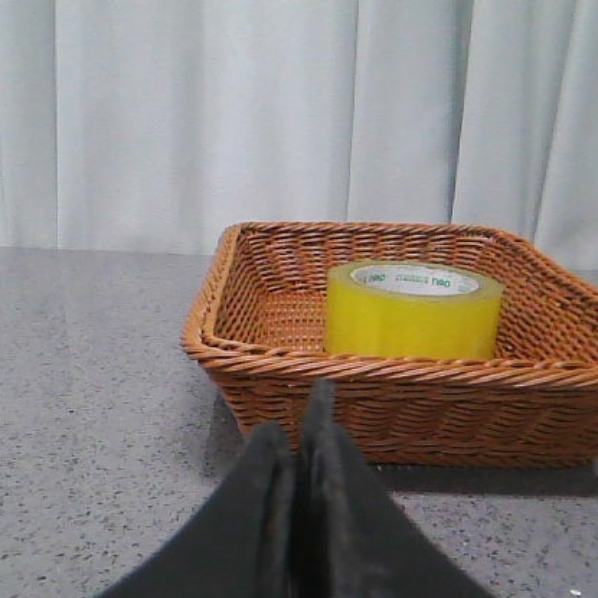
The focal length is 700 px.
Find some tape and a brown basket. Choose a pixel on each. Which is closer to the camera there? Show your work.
Tape: pixel (388, 309), depth ~ 41.0 cm
Brown basket: pixel (581, 368), depth ~ 30.6 cm
Compare the depths: 30.6 < 41.0
Answer: brown basket
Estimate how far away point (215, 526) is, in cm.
8.1
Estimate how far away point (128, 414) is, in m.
0.396
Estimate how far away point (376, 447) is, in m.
0.337
